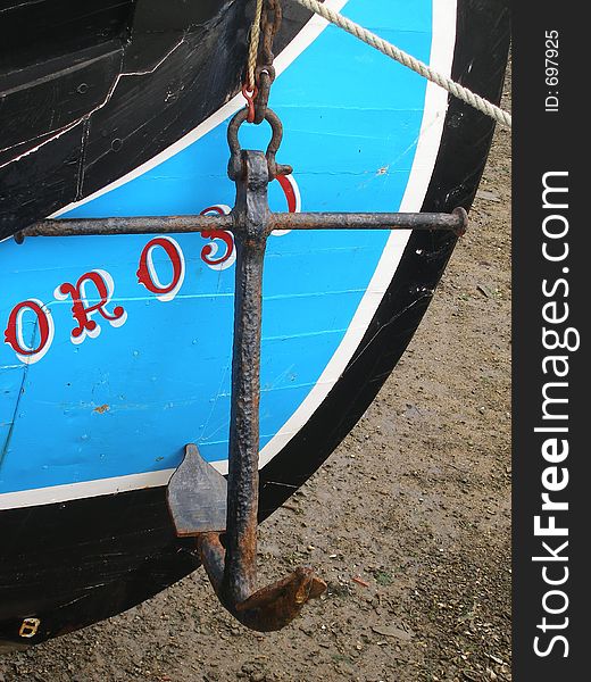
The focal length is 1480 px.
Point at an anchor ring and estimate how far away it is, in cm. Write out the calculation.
Position in the image: (268, 154)
Opposite edges: (233, 118), (279, 174)
Size in the image = √((279 − 233)² + (174 − 118)²) = 72 px
True size ≈ 20.8 cm
Distance from the camera = focal length × true size / size in the image = 1480 × 20.8 / 72 = 427.6 cm
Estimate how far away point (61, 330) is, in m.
4.663
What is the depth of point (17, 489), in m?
4.839
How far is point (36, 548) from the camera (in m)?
5.039
